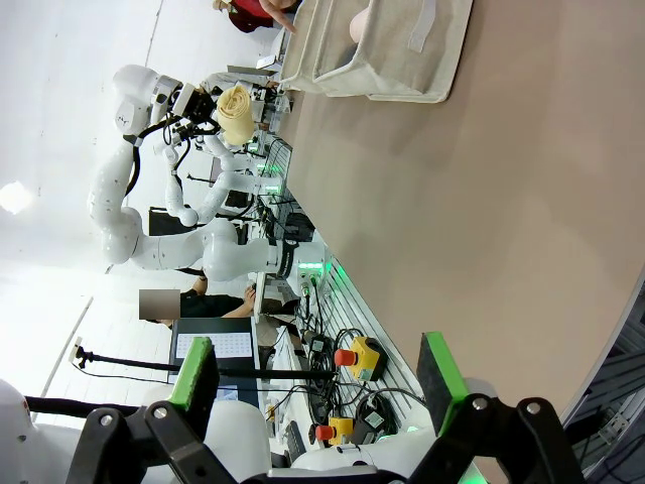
Q: How far apart are the point at (523, 239) and the point at (110, 320) in real space, point to point? Report lengths in cm. Answer in a sentence.
A: My estimate is 417 centimetres.
Q: How far apart are the point at (320, 90) and the point at (535, 134) in real space, point to point? Report lengths in cm. Answer in a sentence.
A: My estimate is 59 centimetres.
Q: How far apart are the point at (235, 341) and the point at (294, 385) in real space, point to point? Report lengths in cm. Answer in a sentence.
A: My estimate is 36 centimetres.
Q: camera to the point at (110, 320) distance pls
Report lengths in cm. Tell me briefly.
A: Roughly 351 centimetres from the viewpoint.
